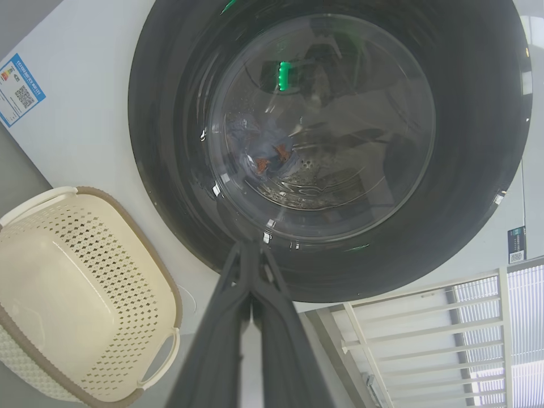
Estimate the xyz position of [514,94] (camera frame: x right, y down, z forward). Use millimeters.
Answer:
(254, -114, 290)

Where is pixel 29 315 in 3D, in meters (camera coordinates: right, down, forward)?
(-0.373, 0.172, 0.384)

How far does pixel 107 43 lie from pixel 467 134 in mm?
464

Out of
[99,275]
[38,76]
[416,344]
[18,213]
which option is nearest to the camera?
[18,213]

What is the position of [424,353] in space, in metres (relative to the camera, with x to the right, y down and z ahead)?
(0.925, 0.902, 1.619)

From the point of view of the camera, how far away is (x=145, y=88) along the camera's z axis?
13.56 inches

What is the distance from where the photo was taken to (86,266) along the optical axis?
19.30 inches

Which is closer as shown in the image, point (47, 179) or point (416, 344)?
point (47, 179)

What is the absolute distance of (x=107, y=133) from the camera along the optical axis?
0.41 m

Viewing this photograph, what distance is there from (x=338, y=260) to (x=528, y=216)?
0.911 feet

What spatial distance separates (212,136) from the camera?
0.39m

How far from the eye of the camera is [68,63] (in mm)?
371

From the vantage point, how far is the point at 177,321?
1.572 feet

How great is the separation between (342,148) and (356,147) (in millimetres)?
18

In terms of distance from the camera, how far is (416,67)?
0.32 metres

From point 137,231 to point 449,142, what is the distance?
48.7 centimetres

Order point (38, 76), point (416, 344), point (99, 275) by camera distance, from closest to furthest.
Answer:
point (38, 76), point (99, 275), point (416, 344)

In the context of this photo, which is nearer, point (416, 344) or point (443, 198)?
point (443, 198)

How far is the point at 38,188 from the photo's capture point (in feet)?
1.51

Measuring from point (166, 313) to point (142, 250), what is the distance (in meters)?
0.13

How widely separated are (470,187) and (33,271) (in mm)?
655

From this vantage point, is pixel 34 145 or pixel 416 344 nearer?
pixel 34 145

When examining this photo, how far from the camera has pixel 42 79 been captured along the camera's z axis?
0.38 metres
